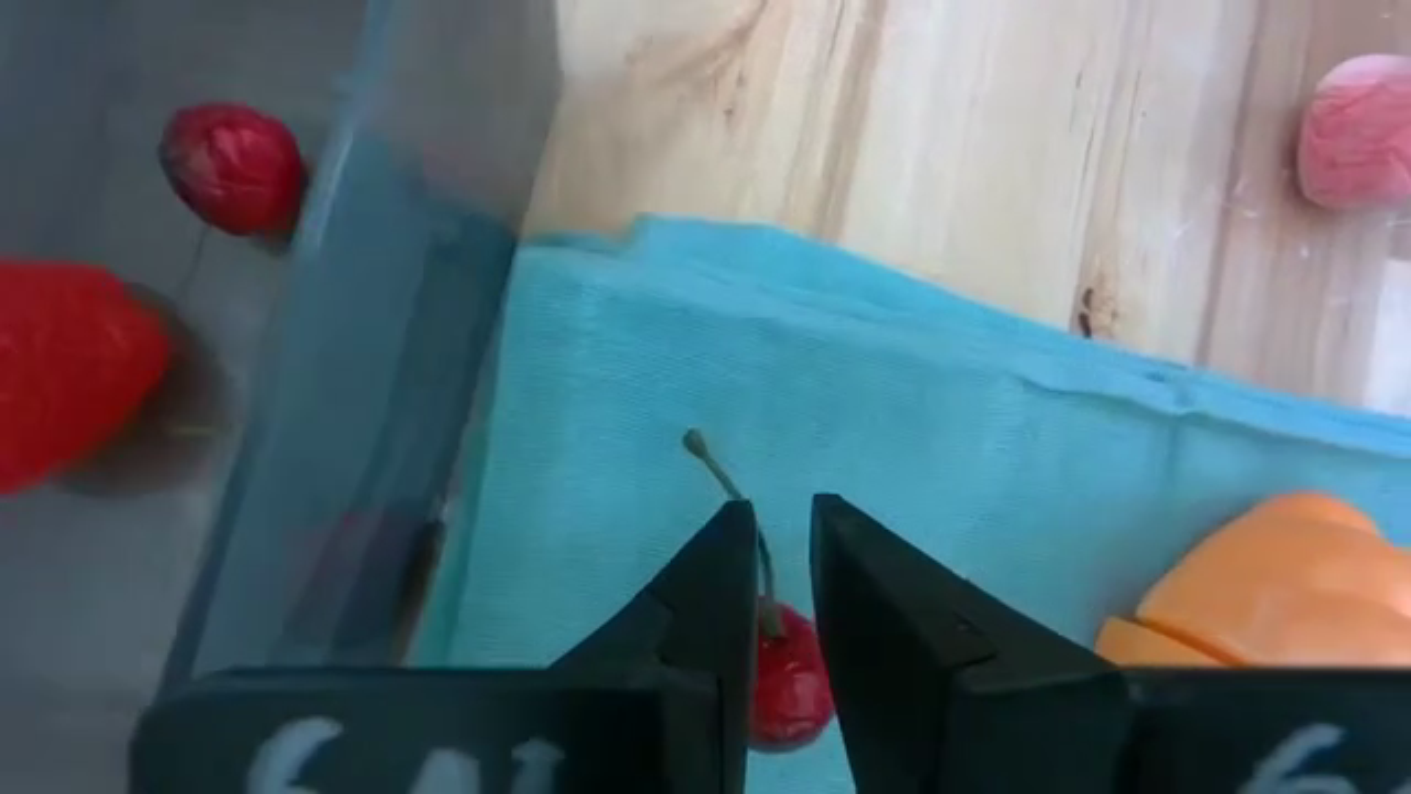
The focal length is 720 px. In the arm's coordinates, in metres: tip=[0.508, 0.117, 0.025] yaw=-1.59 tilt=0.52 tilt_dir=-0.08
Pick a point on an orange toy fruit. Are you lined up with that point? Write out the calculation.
Orange toy fruit: pixel (1235, 583)
Spot straight below the gripper: (772, 528)
Offset right in the picture ≈ 0.070 m
Offset up in the picture ≈ -0.009 m
Picture right, in the arm's axes = (cos(yaw), sin(yaw)) = (cos(-1.59), sin(-1.59)) = (-0.019, -1.000)
Picture up, in the arm's axes = (-sin(yaw), cos(yaw)) = (1.000, -0.019)
Move = offset right · picture right + offset up · picture up = 0.070 · (-0.019, -1.000) + (-0.009) · (1.000, -0.019) = (-0.010, -0.070) m
Goal = tip + move = (0.508, 0.117) + (-0.010, -0.070) = (0.498, 0.047) m
Length of the move = √((-0.010)² + (-0.070)²) = 0.071 m
Lined up (within 0.02 m)? 0.071 ≥ 0.02, so no
